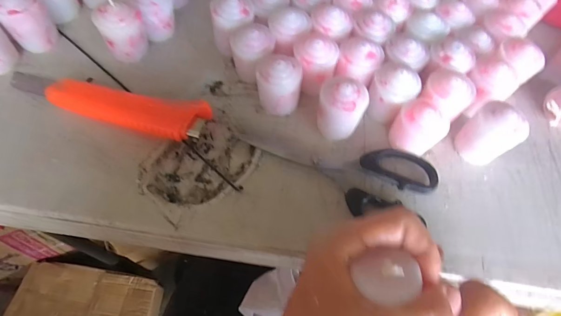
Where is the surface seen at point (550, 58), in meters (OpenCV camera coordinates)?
(0.301, -0.110, 0.366)

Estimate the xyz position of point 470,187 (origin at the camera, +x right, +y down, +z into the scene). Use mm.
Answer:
(160, 25, 277)

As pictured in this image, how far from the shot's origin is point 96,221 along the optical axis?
0.824 feet

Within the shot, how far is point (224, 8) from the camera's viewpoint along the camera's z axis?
0.965 ft

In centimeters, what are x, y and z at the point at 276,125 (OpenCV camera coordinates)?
(-0.4, -2.9, 29.3)

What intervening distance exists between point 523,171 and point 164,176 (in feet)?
1.003

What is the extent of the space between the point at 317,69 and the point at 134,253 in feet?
2.186

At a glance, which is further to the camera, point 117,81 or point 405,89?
point 117,81

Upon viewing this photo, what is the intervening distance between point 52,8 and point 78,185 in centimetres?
17.7

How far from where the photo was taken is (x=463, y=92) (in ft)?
0.877

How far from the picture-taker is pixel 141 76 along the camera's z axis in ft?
1.018

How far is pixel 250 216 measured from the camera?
0.253 meters

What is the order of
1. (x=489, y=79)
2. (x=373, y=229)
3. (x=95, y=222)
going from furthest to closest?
(x=489, y=79) > (x=95, y=222) > (x=373, y=229)

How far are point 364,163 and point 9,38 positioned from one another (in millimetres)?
326

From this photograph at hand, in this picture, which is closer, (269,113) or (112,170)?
(112,170)

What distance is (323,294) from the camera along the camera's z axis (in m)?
0.158

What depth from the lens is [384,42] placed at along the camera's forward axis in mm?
294

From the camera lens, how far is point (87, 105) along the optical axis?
0.898ft

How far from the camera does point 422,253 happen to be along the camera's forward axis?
16.4 centimetres

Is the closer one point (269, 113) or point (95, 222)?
point (95, 222)

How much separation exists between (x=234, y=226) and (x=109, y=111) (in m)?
0.141

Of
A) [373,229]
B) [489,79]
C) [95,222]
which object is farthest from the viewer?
[489,79]

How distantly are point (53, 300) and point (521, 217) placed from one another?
2.933 feet
